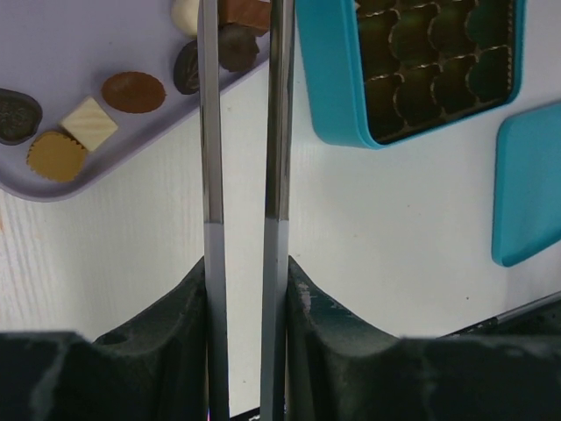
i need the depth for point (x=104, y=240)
24.8 cm.
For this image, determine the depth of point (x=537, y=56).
44.5 cm.
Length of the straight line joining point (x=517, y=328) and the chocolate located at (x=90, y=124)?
58.7 cm.
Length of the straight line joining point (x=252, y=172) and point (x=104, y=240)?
11.9 cm.
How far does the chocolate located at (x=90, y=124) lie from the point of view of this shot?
21.3 cm.
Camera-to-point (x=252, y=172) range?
29.4 cm.
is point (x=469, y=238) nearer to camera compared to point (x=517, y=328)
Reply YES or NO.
YES.
